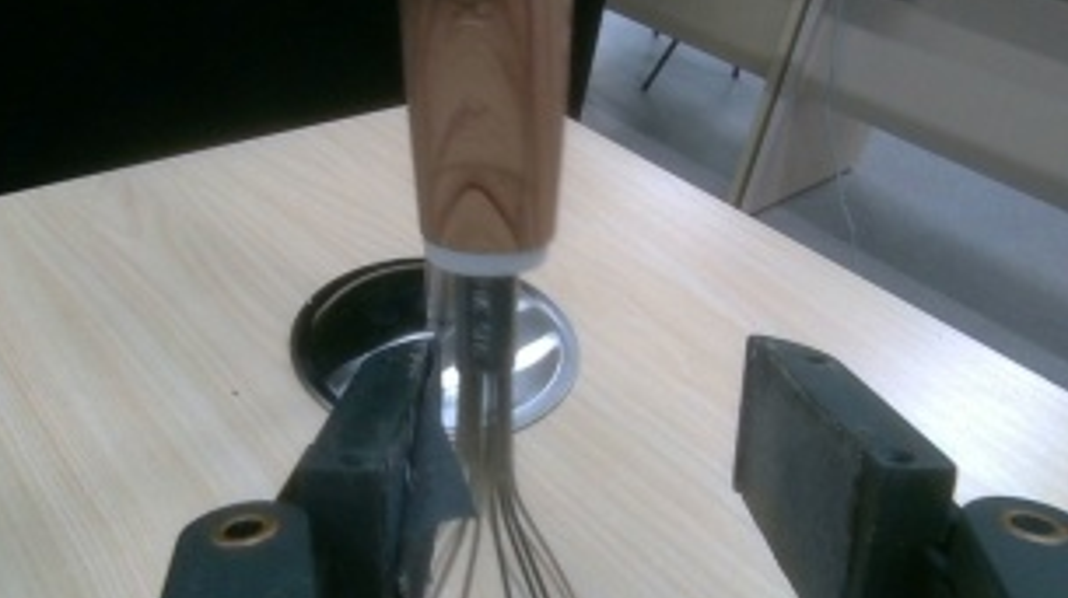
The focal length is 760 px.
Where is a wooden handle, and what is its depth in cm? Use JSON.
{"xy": [484, 5], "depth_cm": 9.2}
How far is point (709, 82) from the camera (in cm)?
248.4
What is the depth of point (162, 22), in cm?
84.8
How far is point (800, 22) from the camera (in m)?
1.55
